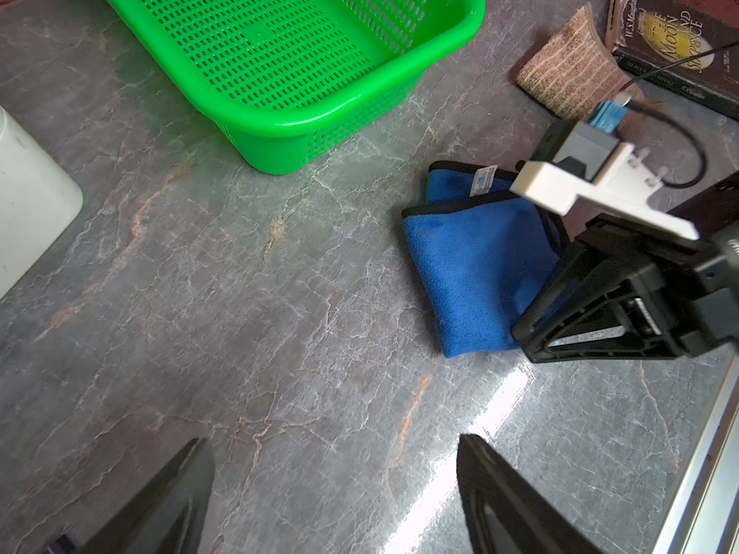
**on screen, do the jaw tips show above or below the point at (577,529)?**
above

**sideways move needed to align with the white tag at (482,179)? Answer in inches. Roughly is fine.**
6 inches to the right

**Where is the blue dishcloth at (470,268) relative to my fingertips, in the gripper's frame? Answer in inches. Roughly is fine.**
5 inches to the right, 1 inch down, 7 inches forward

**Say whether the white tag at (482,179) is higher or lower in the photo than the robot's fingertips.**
higher

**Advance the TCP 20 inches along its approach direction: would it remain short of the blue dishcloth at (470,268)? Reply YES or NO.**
NO

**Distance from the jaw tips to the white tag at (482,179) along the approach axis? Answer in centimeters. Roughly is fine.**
around 24 centimeters

